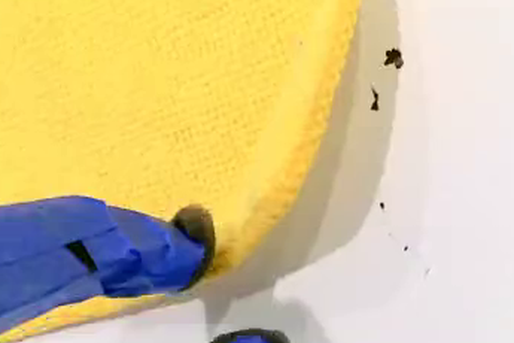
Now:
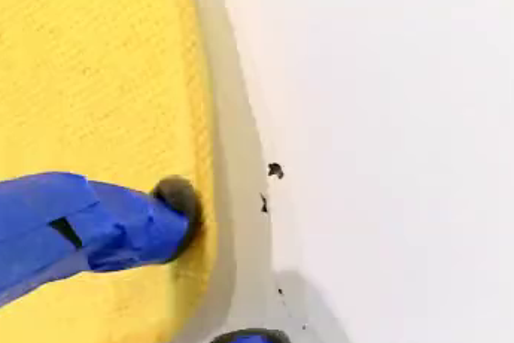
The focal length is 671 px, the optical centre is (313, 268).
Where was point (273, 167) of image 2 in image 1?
[388, 60]
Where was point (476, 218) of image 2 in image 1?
out of view
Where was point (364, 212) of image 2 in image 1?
[495, 109]
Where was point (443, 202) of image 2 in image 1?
out of view
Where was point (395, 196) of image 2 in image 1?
out of view
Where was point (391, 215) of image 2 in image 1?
out of view
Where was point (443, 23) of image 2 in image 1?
out of view
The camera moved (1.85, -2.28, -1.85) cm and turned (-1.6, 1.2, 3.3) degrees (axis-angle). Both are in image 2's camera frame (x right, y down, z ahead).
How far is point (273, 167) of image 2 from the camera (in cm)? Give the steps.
In image 1: (388, 60)
Lens distortion: small
Corrected for the turn = (388, 60) rotated by (1.6, -1.2, -3.3) degrees = (362, 36)
Parallax in y = 36 - 167 = -131 px
Pixels from centre = 36 - 268 = -232 px
Depth = (focal length * move down - pixels from centre * move ahead) / parallax = (671 * (-2.28) - (-232) * (-1.85)) / (-131) = (-1529.88 - 429.2) / (-131) = -1959.08 / (-131) = 15.0 cm
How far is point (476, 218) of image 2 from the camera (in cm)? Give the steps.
In image 1: out of view, so can't triangulate
Depth by eye: about 13.4 cm
